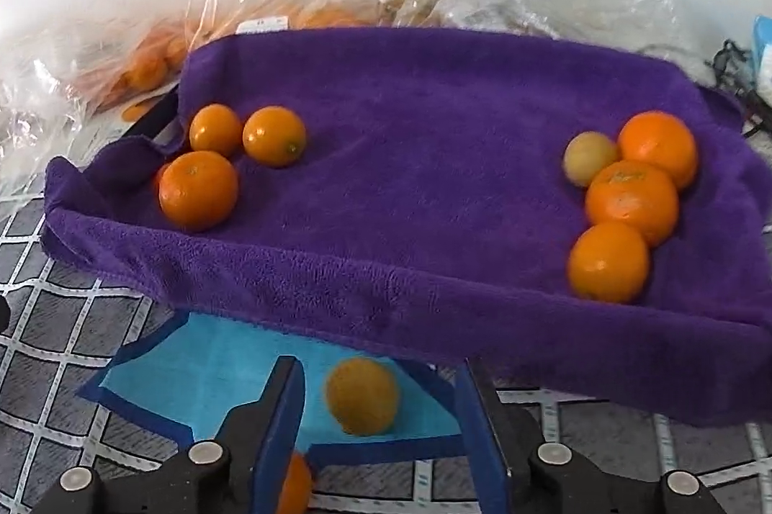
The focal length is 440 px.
1. Suppose the image is rotated 180 degrees. Which of the loose orange located at 361,397 or the pale round fruit located at 590,159 would end up nearer the bottom edge?
the pale round fruit
2. A person stands across from the camera looking straight at it. To that person, is the pale round fruit located at 590,159 on the right or left side of the loose orange located at 361,397?
left
3. If you tore the picture into two strips with a vertical tear separating the pale round fruit located at 590,159 from the loose orange located at 361,397, which strip would the loose orange located at 361,397 be on, the left or right strip?
left
4. If the gripper ignored the item closer to the image's bottom edge, which of the pale round fruit located at 590,159 or the loose orange located at 361,397 would it pick?
the pale round fruit
5. Say the blue cloth located at 197,379 is blown leftward. Does it drift toward the middle or the edge of the image?
the edge
